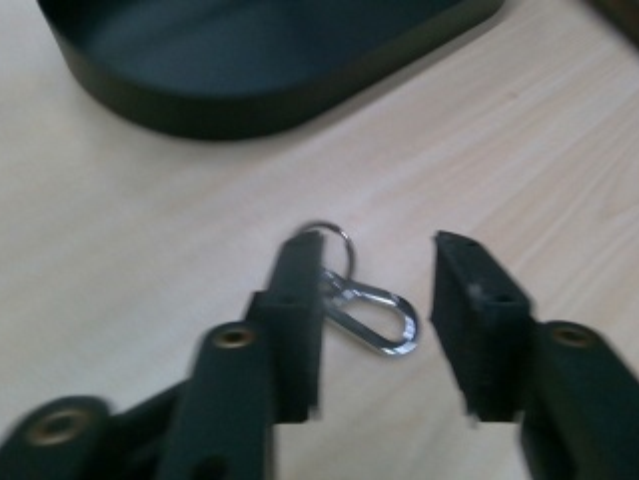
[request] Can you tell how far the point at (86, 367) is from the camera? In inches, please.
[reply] Roughly 5.9 in
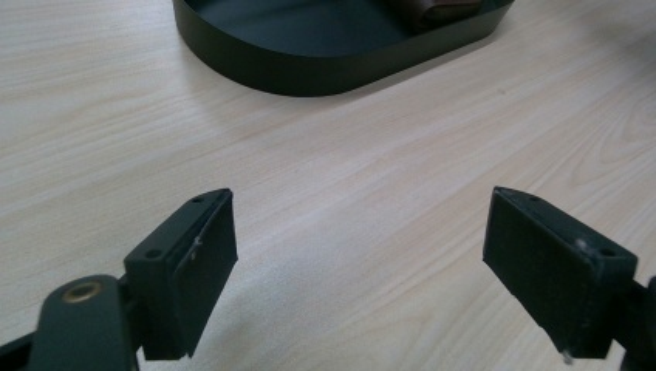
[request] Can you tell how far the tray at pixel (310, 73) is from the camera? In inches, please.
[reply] Roughly 7.3 in
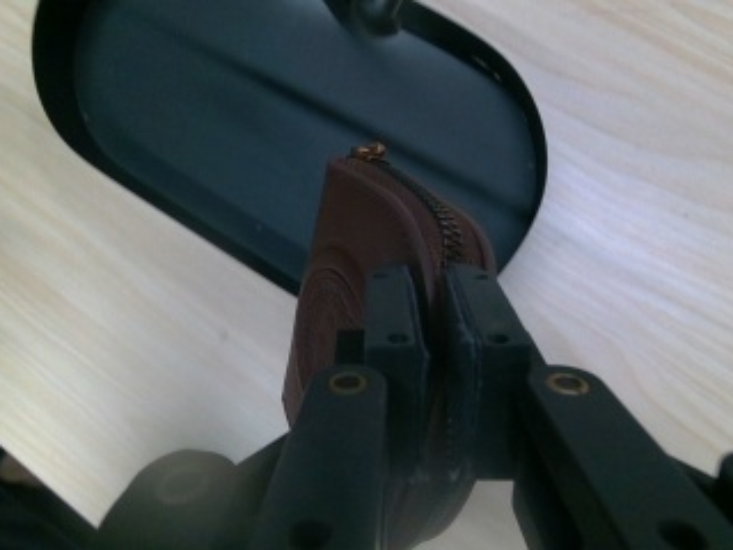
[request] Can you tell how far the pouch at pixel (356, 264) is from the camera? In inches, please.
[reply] Roughly 6.2 in
